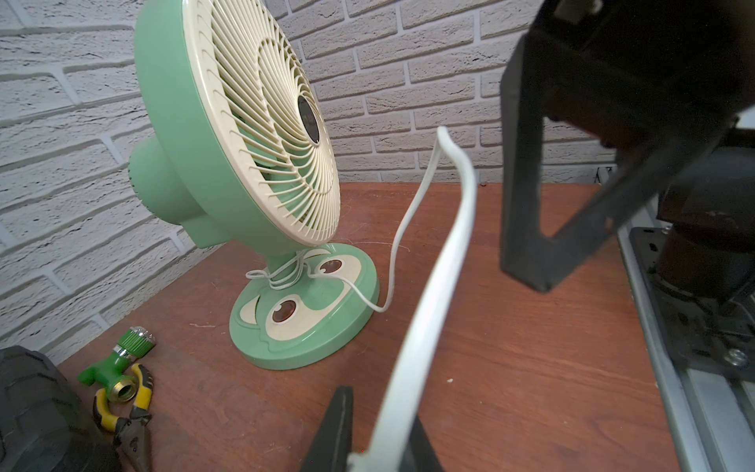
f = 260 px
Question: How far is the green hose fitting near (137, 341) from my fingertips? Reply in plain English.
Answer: The separation between the fingertips and the green hose fitting near (137, 341) measures 42.0 cm.

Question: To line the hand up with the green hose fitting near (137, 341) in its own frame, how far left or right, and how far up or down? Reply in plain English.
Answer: To center the green hose fitting near (137, 341) on the tool axis, the gripper moves 31.9 cm left and 18.7 cm down.

